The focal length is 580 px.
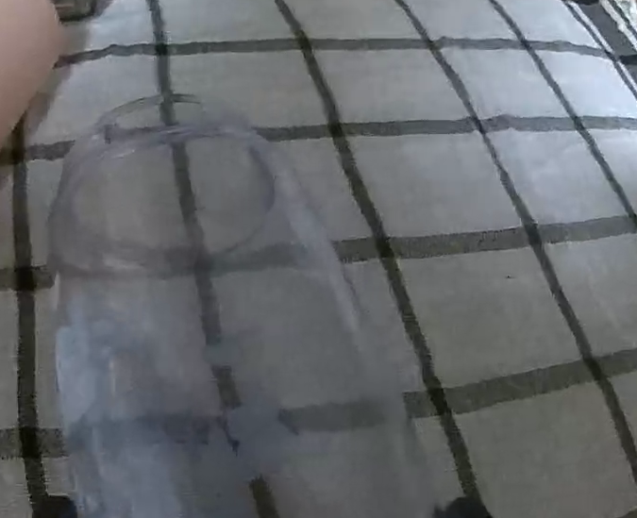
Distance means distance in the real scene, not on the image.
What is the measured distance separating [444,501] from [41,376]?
4.70 inches

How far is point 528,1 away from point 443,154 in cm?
15.5

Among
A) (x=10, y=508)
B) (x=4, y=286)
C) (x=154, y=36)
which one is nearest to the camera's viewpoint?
(x=10, y=508)

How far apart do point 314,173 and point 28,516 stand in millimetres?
142

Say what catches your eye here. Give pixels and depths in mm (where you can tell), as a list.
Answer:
- checked cloth [549,277]: 194 mm
- clear plastic cup [227,392]

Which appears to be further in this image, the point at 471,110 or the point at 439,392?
the point at 471,110

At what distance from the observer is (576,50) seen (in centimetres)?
27.8

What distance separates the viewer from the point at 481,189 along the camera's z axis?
210mm

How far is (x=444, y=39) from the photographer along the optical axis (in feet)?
0.847

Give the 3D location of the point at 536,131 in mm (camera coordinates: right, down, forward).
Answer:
(94, -57, 234)

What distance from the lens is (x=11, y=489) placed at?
130 millimetres

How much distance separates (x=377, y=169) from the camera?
206 millimetres

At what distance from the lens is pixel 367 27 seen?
25.3 cm

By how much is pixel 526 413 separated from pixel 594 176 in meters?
0.116

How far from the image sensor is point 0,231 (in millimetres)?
170

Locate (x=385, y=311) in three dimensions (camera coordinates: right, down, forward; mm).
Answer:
(20, 16, 176)

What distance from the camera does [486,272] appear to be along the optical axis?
19.0cm
